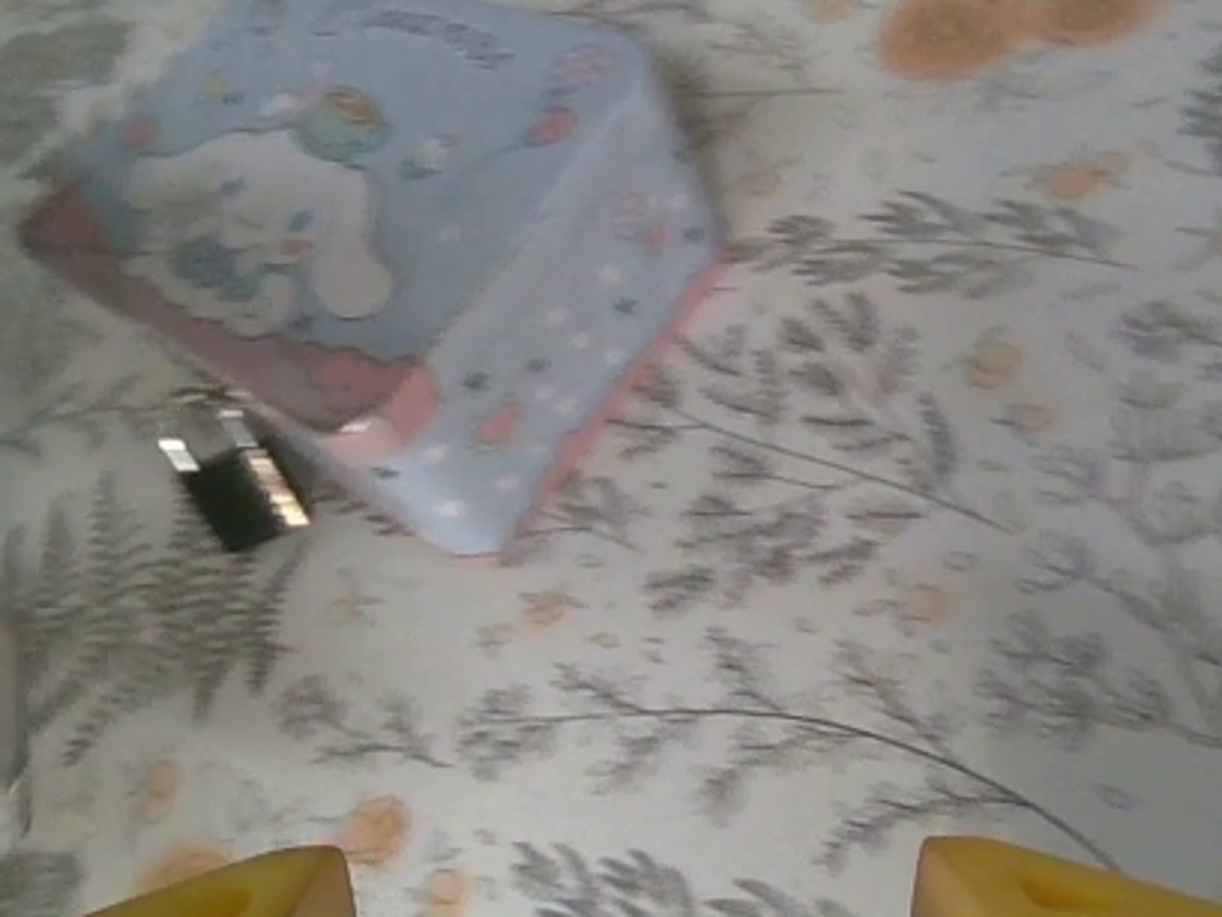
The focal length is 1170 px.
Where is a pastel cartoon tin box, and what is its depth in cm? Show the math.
Position in the image: (402, 247)
Edge pixels: (246, 405), (545, 15)
Size in the image = sqrt((545 - 246)^2 + (405 - 15)^2) = 491 px
Real size ≈ 12.9 cm
Distance from the camera = focal length * real size / size in the image = 1170 * 12.9 / 491 = 30.7 cm
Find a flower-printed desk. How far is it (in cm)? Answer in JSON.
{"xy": [1091, 397], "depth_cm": 28.3}
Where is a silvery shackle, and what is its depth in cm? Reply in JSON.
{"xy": [187, 457], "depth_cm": 34.0}
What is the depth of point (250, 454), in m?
0.34
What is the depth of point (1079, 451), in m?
0.28
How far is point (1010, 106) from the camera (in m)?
0.34
